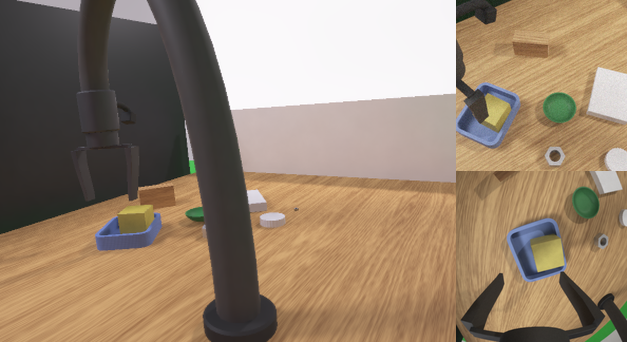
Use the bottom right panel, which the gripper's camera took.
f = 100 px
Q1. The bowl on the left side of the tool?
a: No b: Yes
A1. a

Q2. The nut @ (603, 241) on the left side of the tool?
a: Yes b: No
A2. b

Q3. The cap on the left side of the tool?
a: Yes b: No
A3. b

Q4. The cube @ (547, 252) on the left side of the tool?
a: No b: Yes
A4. a

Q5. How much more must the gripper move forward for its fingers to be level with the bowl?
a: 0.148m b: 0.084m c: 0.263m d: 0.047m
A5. b

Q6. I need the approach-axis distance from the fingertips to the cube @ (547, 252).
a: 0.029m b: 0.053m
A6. a

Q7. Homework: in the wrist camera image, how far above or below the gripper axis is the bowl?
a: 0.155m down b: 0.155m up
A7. b

